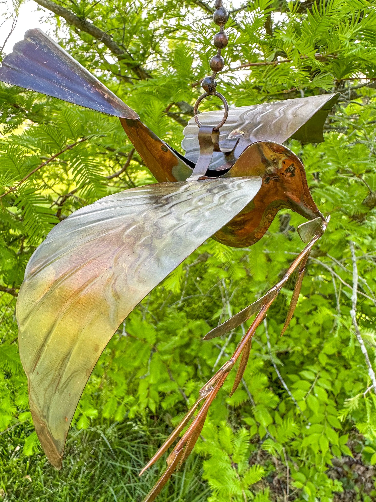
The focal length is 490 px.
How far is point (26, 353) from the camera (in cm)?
22.0
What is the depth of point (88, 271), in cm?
21.6
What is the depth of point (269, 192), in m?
0.296
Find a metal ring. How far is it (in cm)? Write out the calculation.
Position in the image: (223, 102)
Opposite edges: (196, 101), (227, 116)
Span in pixels = √((227 − 196)² + (116 − 101)²) = 34 px
Physical span ≈ 2.4 cm
Depth = focal length × physical span ÷ span in pixels = 490 × 2.4 ÷ 34 = 34.6 cm
